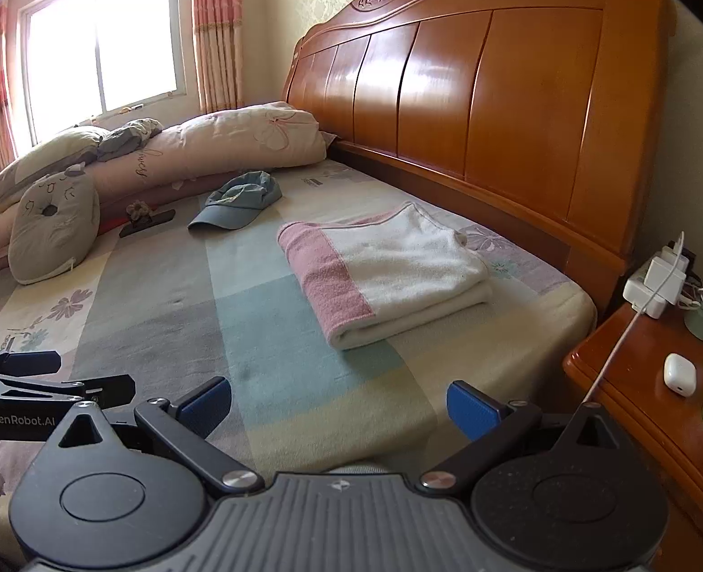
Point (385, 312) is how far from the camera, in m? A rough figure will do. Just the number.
0.36
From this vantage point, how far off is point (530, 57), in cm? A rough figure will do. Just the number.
43
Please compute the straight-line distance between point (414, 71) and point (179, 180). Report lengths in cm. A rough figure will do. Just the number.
73
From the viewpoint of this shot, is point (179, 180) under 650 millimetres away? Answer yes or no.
no
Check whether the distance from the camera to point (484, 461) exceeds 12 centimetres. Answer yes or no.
no
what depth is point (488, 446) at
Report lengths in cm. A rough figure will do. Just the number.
7
